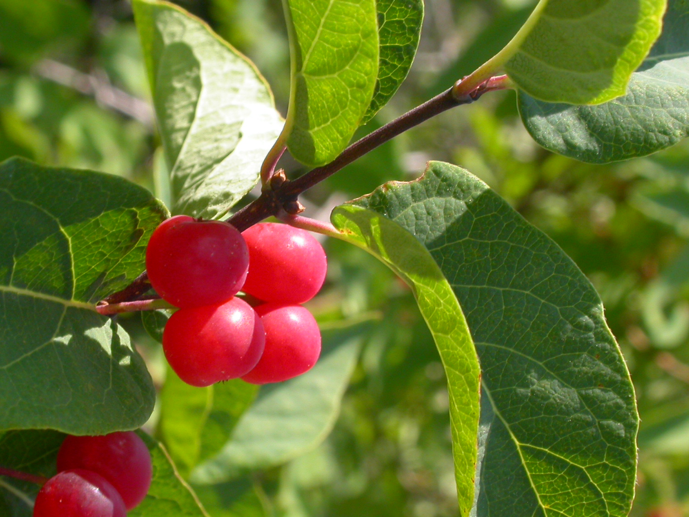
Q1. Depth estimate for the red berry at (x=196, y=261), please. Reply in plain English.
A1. In this image, the depth of the red berry at (x=196, y=261) is roughly 8.4cm.

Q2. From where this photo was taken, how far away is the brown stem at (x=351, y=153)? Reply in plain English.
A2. From the viewpoint of this photo, the brown stem at (x=351, y=153) is 8.9cm away.

